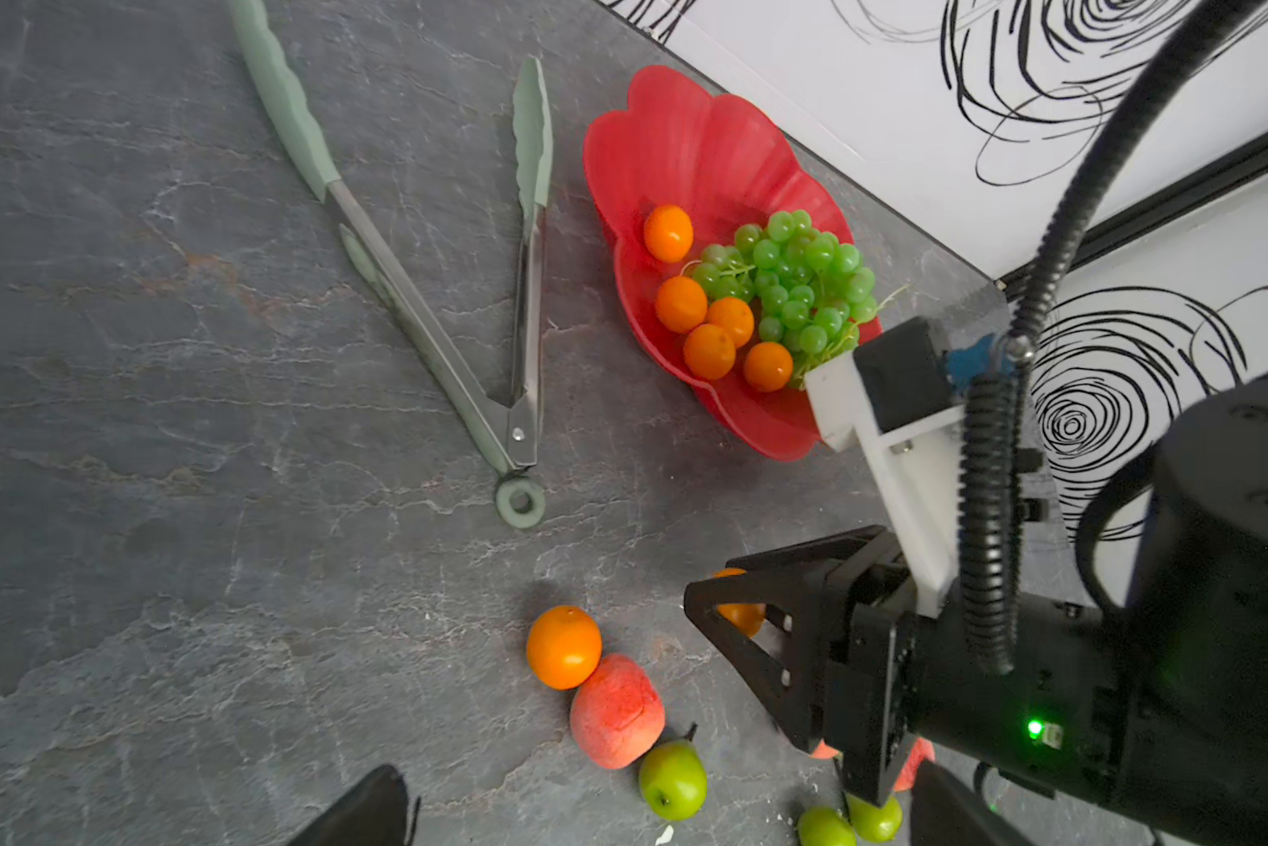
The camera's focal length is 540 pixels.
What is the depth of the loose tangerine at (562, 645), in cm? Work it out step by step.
Actual span ≈ 3.2 cm
Edges: (536, 619), (590, 673)
Span in the image = sqrt((590 - 536)^2 + (673 - 619)^2) = 76 px
Depth = focal length * actual span / span in the image = 540 * 3.2 / 76 = 22.7 cm
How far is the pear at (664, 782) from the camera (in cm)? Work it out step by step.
Actual span ≈ 3.1 cm
Edges: (640, 790), (705, 769)
Span in the image = sqrt((705 - 640)^2 + (790 - 769)^2) = 68 px
Depth = focal length * actual span / span in the image = 540 * 3.1 / 68 = 24.6 cm
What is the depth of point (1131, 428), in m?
0.69
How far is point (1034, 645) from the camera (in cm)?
17.0
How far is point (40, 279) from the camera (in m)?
0.19
